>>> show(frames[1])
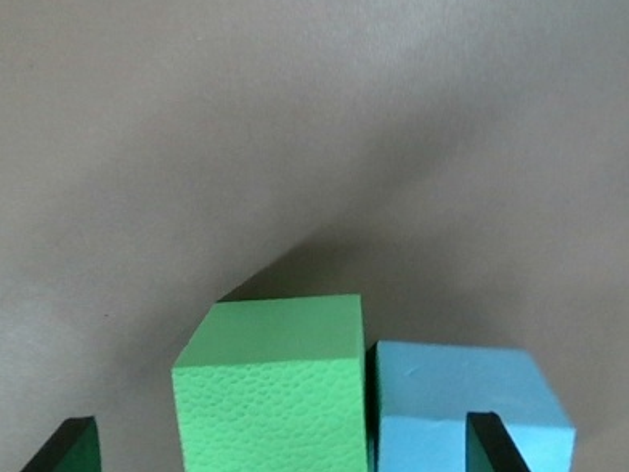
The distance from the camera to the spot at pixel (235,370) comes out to 19.9 cm.
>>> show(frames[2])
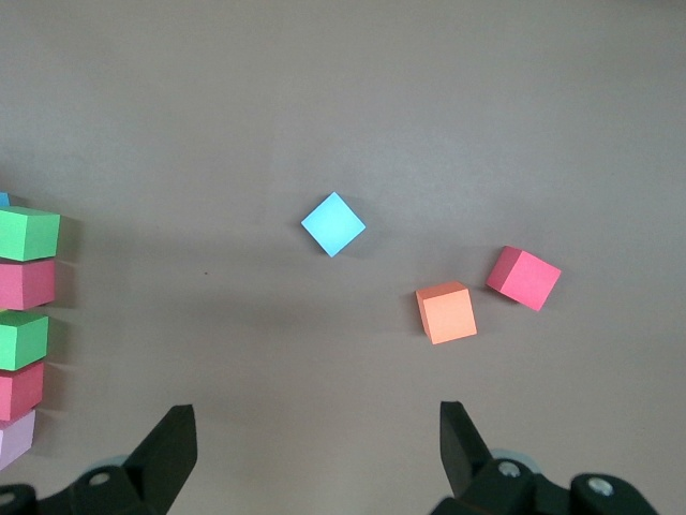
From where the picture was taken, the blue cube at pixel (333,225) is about 52.8 cm away.
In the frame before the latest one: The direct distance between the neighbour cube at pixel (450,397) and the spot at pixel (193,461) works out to 8.8 cm.
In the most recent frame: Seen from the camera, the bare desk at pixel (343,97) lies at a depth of 56.4 cm.
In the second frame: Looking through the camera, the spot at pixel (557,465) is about 63.1 cm away.
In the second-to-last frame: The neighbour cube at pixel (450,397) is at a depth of 21.4 cm.
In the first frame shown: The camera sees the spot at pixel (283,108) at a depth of 23.4 cm.
